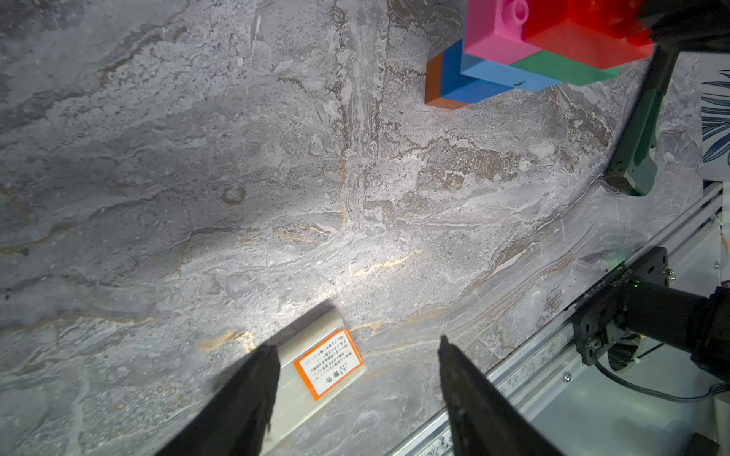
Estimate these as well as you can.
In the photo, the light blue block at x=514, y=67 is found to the right of the gripper.
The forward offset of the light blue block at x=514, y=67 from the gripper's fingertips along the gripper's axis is 9.4 cm.
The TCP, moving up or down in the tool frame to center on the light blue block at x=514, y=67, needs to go 9.3 cm up.
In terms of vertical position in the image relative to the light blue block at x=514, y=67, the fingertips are further down.
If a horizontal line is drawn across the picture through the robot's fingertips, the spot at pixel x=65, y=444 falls below it.
